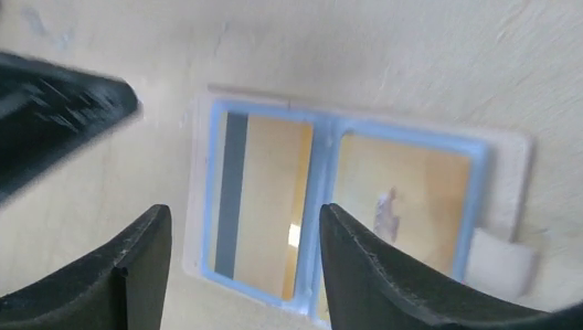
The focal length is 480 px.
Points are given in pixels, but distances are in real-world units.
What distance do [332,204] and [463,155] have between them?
75mm

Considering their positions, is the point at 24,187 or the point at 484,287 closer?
the point at 24,187

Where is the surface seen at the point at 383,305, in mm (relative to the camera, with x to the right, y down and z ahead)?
(15, 24, 83)

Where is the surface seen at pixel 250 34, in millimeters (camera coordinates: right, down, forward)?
(-21, -65, 239)

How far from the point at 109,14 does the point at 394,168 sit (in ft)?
0.666

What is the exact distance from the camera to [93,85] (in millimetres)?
147

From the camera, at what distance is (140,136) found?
0.943 feet

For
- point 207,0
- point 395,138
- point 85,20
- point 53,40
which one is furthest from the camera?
point 53,40

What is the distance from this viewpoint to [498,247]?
189mm

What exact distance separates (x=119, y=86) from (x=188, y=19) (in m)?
0.119

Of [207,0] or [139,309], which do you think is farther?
[207,0]

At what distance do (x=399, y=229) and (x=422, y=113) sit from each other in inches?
1.95

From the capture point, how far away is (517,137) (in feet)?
0.599

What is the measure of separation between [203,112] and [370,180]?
10.1 cm

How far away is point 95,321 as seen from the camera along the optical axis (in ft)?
0.245

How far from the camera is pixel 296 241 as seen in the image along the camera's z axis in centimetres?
23.5

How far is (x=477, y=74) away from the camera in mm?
188

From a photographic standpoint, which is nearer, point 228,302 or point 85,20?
point 228,302

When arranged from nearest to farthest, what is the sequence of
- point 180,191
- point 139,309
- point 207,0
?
point 139,309 < point 207,0 < point 180,191

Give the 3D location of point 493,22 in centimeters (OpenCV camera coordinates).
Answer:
(7.4, -5.3, 18.3)

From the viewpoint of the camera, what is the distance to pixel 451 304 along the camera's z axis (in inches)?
2.95

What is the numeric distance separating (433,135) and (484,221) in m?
0.038

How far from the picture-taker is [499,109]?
0.185m
